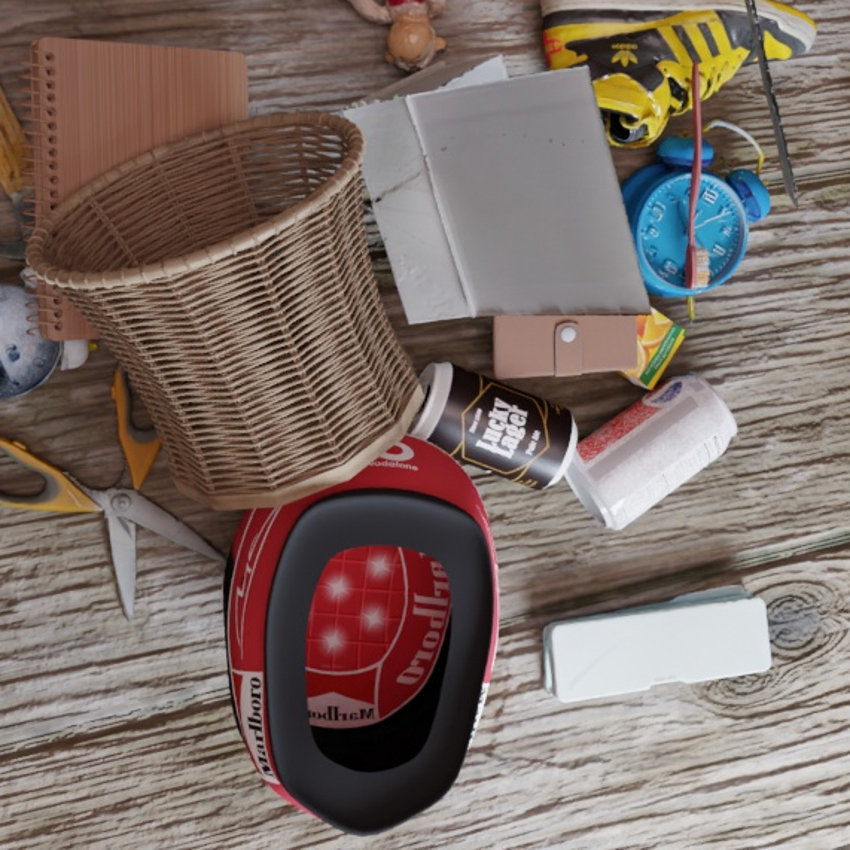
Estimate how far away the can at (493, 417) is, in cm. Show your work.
Opposite edges: (420, 382), (576, 442)
True size ≈ 13.5 cm
Size in the image = sqrt((576 - 420)^2 + (442 - 382)^2) = 167 px
Focal length ≈ 1370 px
Distance = focal length * true size / size in the image = 1370 * 13.5 / 167 = 110.7 cm
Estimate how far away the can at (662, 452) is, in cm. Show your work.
Opposite edges: (579, 501), (721, 398)
True size ≈ 14.6 cm
Size in the image = sqrt((721 - 579)^2 + (501 - 398)^2) = 175 px
Distance = focal length * true size / size in the image = 1370 * 14.6 / 175 = 114.3 cm
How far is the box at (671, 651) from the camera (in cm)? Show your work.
Opposite edges: (543, 664), (769, 626)
True size ≈ 19.7 cm
Size in the image = sqrt((769 - 543)^2 + (664 - 626)^2) = 229 px
Distance = focal length * true size / size in the image = 1370 * 19.7 / 229 = 117.9 cm
